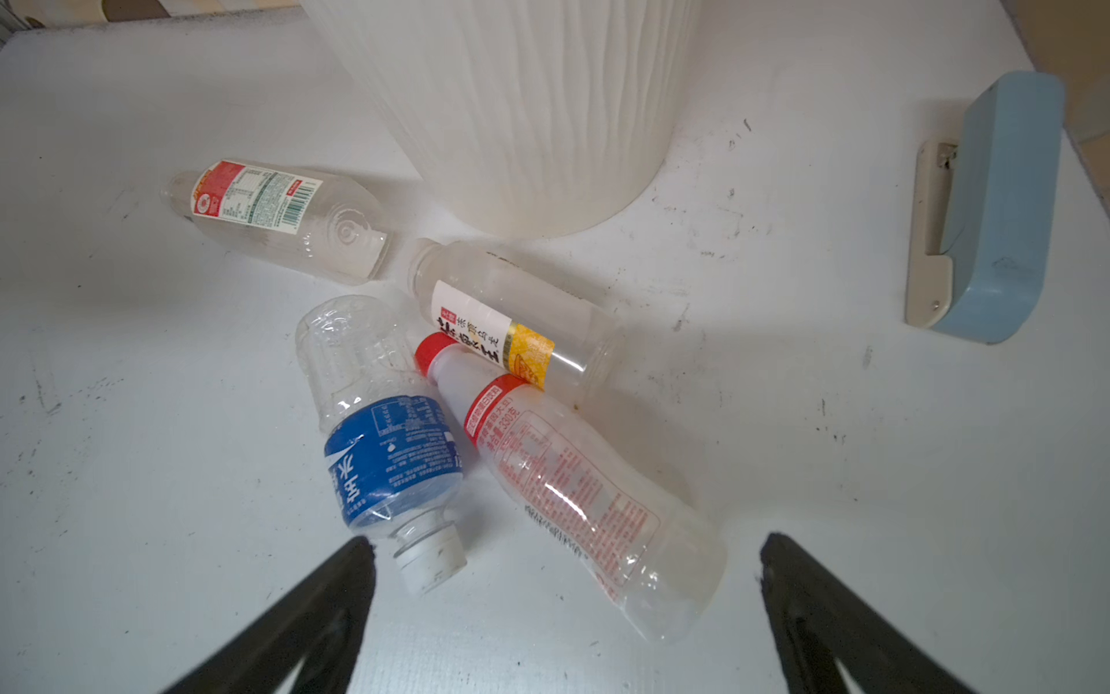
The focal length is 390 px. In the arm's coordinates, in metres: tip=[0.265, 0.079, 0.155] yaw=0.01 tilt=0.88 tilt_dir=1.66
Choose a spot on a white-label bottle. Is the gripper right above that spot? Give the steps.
White-label bottle: at (649, 547)
Spot straight below the gripper: (583, 538)
Gap right in the image ≈ 0.029 m
Gap up in the image ≈ -0.003 m
Image right, in the arm's axes = (cos(yaw), sin(yaw)) = (cos(0.01), sin(0.01)) = (1.000, 0.010)
Image up, in the arm's axes = (-sin(yaw), cos(yaw)) = (-0.010, 1.000)
Move = gap right · image right + gap up · image up = 0.029 · (1.000, 0.010) + (-0.003) · (-0.010, 1.000) = (0.029, -0.003) m
Target = tip + move = (0.265, 0.079) + (0.029, -0.003) = (0.294, 0.076) m
Length of the move = √(0.029² + (-0.003)²) = 0.029 m
Lined up (within 0.02 m)? 0.029 ≥ 0.02, so no
